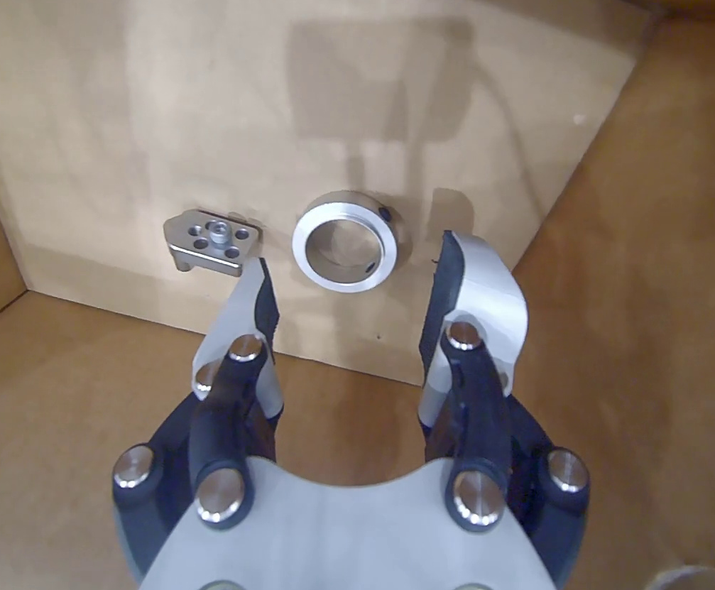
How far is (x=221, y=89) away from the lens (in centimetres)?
13.2

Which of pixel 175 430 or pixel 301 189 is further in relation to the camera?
pixel 301 189

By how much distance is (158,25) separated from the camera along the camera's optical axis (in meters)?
0.118

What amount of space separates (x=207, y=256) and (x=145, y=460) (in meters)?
0.106

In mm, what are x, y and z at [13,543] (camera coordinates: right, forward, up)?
(-139, 131, -101)

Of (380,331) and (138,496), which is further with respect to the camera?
(380,331)

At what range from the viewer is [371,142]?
0.140 meters

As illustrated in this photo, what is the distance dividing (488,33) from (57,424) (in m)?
0.262

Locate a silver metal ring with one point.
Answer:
(344,239)

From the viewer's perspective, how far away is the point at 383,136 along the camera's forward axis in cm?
13.8

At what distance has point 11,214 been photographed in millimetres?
183

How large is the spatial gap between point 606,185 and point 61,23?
8.86 inches

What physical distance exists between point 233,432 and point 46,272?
22.5cm

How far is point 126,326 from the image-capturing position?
22.0cm

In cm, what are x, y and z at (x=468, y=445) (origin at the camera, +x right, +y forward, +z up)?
(2.2, 6.9, -3.0)

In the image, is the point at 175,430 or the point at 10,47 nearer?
the point at 175,430

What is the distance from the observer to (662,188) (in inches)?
3.58

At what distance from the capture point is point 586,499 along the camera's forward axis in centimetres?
6.9
